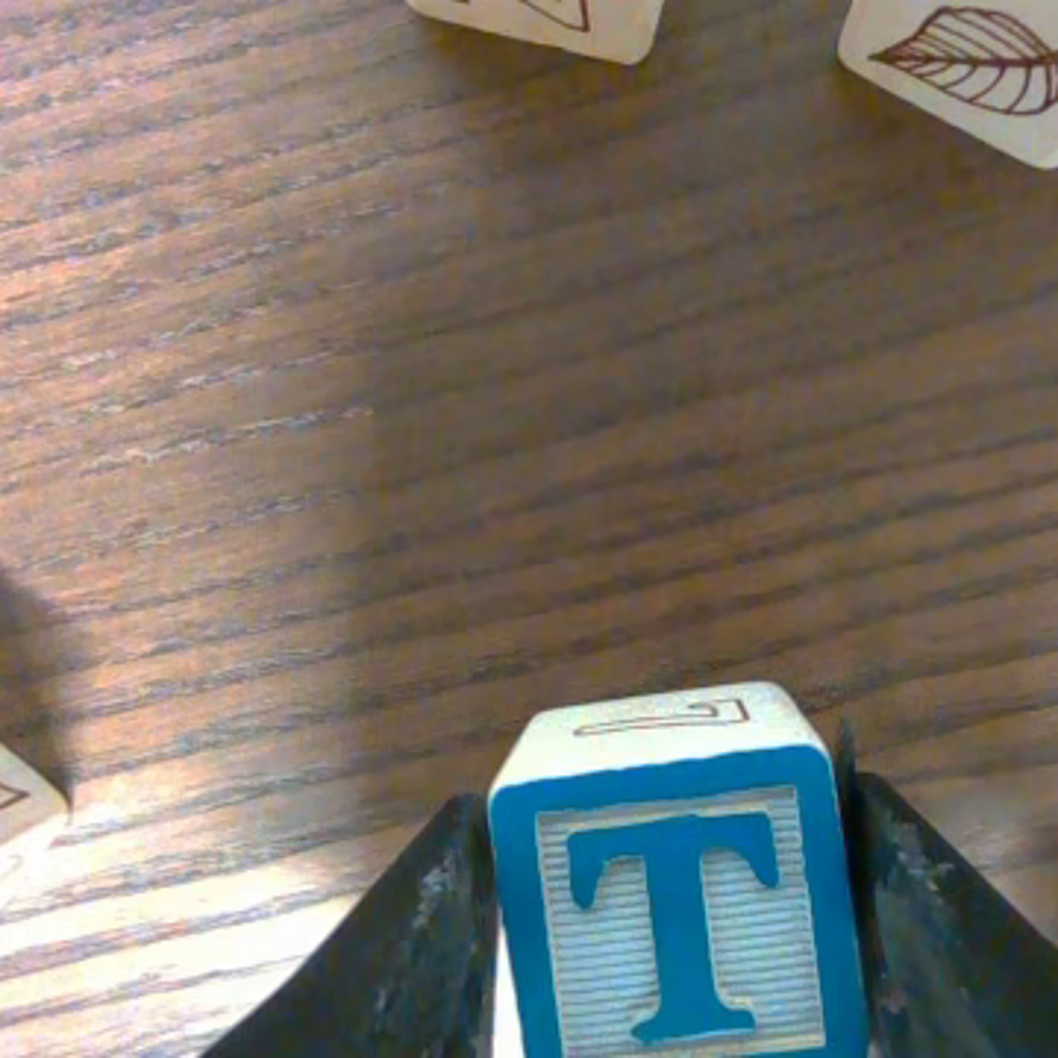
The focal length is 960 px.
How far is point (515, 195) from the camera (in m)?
0.111
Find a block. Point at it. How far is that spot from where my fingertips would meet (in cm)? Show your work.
Where the fingertips would meet: pixel (643, 875), depth ≈ 9.5 cm
Block: pixel (665, 792), depth ≈ 8.0 cm
Forward = object depth - fingertip depth = 8.0 - 9.5 = -1.5 cm
Right of the fingertips ≈ 0.2 cm
Down from the fingertips ≈ -1.2 cm
Total distance = √(forward² + right² + down²) = √((-1.5)² + 0.2² + (-1.2)²) = 1.9 cm
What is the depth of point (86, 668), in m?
0.112
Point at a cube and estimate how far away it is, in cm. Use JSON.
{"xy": [1030, 72], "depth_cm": 9.4}
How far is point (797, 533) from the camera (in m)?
0.111
